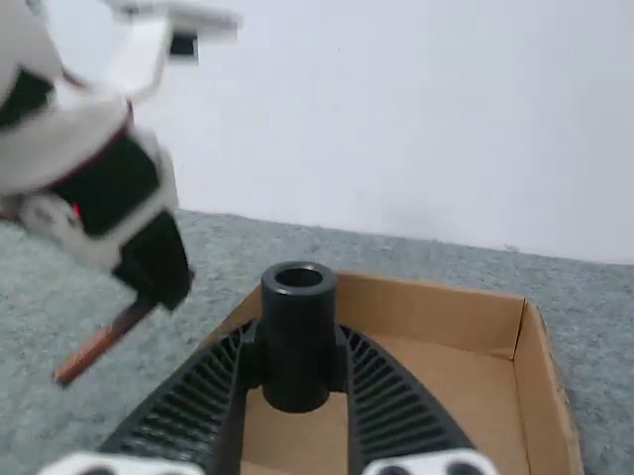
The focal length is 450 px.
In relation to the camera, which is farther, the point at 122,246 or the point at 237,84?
the point at 237,84

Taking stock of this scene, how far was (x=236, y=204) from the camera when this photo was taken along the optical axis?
0.52 meters

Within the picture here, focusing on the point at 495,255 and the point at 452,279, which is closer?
the point at 452,279

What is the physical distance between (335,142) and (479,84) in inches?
5.65

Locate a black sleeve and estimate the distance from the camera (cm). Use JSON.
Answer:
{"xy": [297, 307], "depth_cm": 10.3}

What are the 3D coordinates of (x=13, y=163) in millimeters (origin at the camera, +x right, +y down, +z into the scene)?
(-92, -22, 130)

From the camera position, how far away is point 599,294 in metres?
0.35

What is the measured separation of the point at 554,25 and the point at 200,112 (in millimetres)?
348

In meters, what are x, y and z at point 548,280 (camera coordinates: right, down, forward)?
(0.182, 0.035, 0.369)

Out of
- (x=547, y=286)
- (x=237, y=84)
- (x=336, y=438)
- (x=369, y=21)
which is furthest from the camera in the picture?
(x=237, y=84)

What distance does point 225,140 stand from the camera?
49.3 cm

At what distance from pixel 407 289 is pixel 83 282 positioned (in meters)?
0.27

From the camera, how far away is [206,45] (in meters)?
0.46

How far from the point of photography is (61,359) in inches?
10.84

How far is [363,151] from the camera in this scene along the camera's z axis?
1.455 ft

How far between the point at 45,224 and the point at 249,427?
0.448 feet

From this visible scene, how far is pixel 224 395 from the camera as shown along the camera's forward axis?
0.09 m

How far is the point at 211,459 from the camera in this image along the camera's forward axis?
0.07 m
